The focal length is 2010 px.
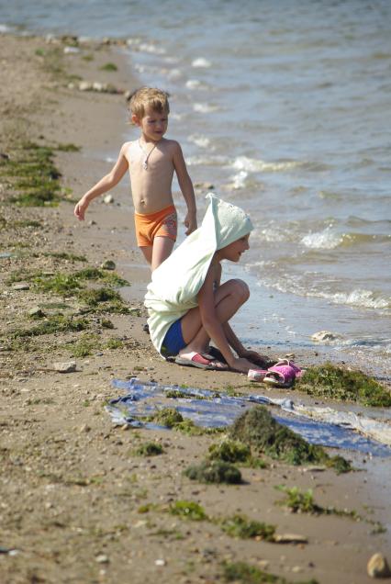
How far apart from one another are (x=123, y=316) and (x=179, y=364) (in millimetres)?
1911

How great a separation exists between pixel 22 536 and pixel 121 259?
9737 mm

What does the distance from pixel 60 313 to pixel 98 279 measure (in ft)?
6.70

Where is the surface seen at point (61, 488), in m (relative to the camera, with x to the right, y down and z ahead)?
(-0.54, 0.79, 8.10)

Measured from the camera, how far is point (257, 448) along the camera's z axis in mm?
9102

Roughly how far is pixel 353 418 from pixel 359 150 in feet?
57.3

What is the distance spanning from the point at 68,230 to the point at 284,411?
8.34m

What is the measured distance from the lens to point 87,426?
9.30m

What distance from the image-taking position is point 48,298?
45.9 ft

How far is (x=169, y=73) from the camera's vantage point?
1806 inches

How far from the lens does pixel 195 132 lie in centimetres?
3122

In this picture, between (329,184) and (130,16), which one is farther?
(130,16)

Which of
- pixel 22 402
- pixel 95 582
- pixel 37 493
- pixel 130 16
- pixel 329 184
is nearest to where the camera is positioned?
pixel 95 582

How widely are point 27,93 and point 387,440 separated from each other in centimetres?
2726

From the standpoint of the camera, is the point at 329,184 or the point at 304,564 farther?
the point at 329,184

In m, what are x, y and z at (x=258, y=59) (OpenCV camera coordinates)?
(1.49, -5.52, 47.72)

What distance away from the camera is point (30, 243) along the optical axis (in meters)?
17.1

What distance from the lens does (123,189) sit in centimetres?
2283

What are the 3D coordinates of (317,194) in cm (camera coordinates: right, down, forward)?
(138, -111, 2287)

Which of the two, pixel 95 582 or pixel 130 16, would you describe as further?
pixel 130 16

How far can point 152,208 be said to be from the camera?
13586 millimetres

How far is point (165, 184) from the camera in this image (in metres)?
13.5

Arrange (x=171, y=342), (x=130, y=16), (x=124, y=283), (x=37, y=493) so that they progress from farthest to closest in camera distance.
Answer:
(x=130, y=16)
(x=124, y=283)
(x=171, y=342)
(x=37, y=493)
